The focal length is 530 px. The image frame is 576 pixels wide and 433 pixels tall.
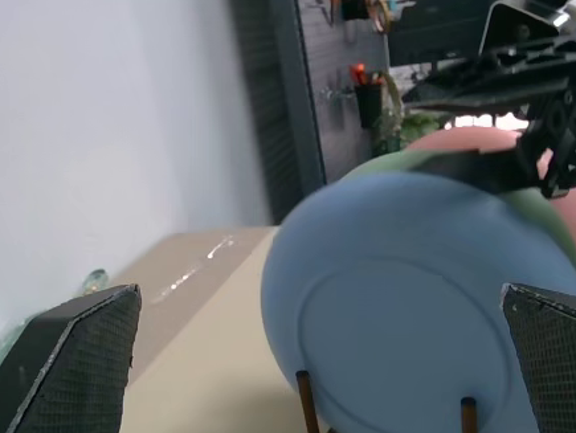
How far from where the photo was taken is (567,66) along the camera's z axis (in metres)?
0.23

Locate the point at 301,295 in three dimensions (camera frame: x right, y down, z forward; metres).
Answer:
(0.007, 0.044, 0.287)

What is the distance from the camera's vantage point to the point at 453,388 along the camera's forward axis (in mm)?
261

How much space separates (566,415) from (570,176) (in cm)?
19.5

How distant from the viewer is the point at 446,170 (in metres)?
0.27

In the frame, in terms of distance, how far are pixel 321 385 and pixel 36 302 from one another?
470mm

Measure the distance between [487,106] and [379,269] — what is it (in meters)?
0.09

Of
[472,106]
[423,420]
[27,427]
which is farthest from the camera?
[423,420]

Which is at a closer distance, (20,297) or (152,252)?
(20,297)

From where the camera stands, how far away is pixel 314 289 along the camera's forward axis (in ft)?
0.92

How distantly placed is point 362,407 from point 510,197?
14.1cm

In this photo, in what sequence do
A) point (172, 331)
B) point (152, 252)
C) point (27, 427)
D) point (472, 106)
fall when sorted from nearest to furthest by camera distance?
point (27, 427), point (472, 106), point (172, 331), point (152, 252)

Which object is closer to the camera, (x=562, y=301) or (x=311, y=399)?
(x=562, y=301)

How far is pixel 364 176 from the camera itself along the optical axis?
0.28 meters

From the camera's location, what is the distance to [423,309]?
25.4 centimetres

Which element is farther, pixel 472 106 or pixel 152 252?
pixel 152 252

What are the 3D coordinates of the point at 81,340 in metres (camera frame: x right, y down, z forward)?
(-0.030, 0.018, 0.074)

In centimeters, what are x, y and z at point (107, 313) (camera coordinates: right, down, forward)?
(-3.0, 1.6, 8.4)

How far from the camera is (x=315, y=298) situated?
283mm

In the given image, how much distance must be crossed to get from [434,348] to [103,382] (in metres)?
0.21

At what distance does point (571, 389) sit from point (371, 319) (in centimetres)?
19.4

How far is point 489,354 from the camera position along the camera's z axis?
24.6cm

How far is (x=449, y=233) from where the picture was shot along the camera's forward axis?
24.0 centimetres
